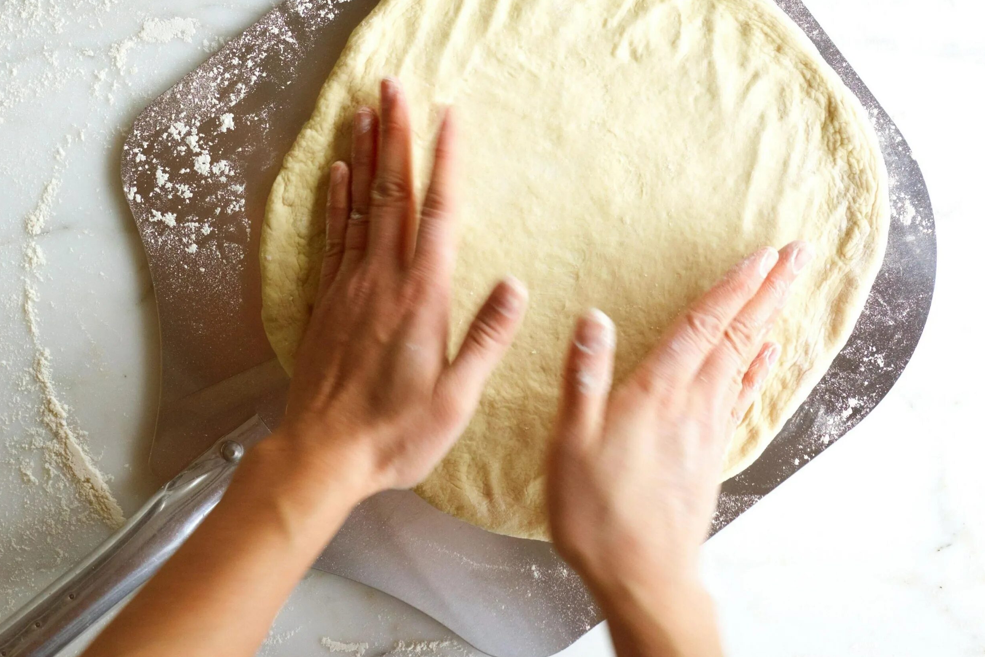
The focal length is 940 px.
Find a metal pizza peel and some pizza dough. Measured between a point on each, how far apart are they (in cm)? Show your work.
Metal pizza peel: pixel (237, 365), depth ~ 42.7 cm
Pizza dough: pixel (595, 163), depth ~ 38.8 cm
Offset across the image ~ 17.7 cm
Depth offset = 42.7 - 38.8 = 3.9 cm
Total distance = sqrt(offset across the image**2 + depth offset**2) = sqrt(17.7**2 + 3.9**2) = 18.1 cm
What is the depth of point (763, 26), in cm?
39.5
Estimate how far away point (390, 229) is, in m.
0.367
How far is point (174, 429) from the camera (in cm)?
43.2
